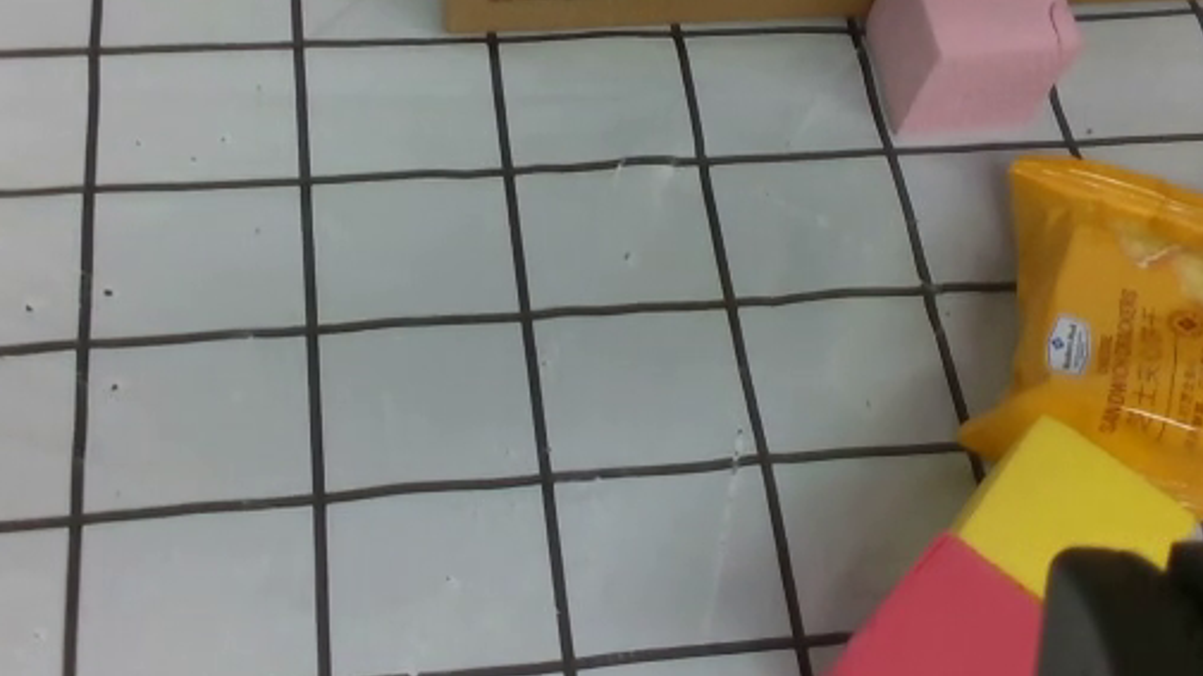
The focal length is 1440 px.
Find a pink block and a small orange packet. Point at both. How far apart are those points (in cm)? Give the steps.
Pink block: pixel (972, 29), depth ≈ 35.7 cm
Small orange packet: pixel (1154, 280), depth ≈ 33.4 cm
Gap across the image ≈ 7.1 cm
Depth gap = 35.7 - 33.4 = 2.3 cm
Straight-line distance = √(gap across the image² + depth gap²) = √(7.1² + 2.3²) = 7.5 cm
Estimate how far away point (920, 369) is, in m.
0.349
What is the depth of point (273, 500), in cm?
31.6
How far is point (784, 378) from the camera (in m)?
0.344
